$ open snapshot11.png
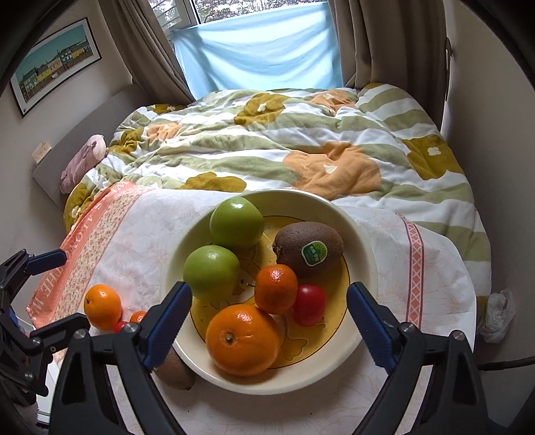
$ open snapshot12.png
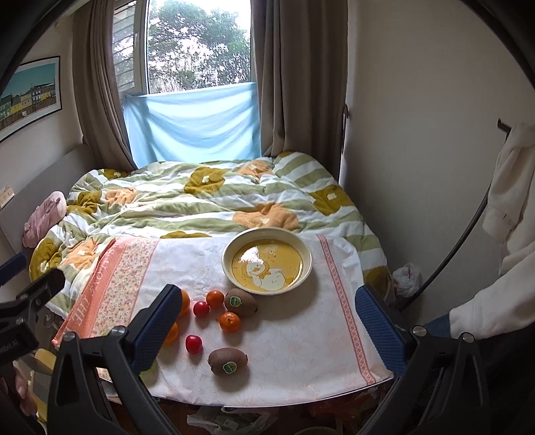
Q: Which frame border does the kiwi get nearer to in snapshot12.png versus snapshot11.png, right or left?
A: left
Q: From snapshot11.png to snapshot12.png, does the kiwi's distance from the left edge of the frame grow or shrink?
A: shrink
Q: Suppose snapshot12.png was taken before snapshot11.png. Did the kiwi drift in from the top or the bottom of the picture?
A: the bottom
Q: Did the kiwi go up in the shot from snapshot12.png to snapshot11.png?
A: yes
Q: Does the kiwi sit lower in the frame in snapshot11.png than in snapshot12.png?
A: no
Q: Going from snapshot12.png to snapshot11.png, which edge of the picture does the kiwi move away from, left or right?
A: left
